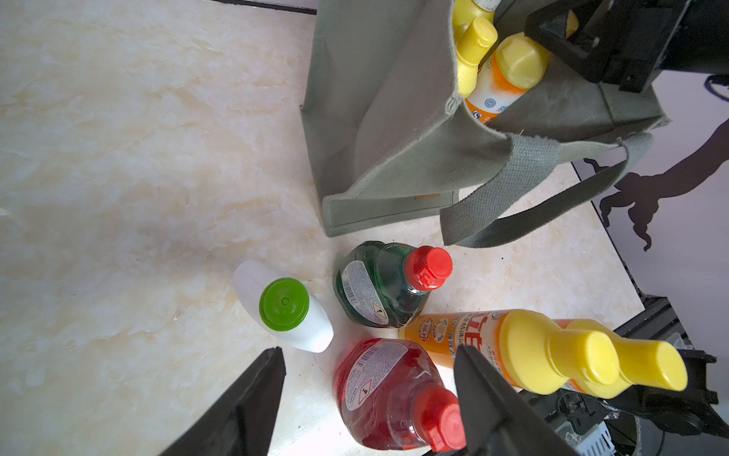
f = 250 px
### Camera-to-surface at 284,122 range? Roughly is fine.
40 cm

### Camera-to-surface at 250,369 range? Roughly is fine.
8 cm

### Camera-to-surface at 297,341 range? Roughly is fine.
18 cm

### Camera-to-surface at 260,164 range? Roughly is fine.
36 cm

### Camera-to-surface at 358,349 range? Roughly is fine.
31 cm

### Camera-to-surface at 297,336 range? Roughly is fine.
17 cm

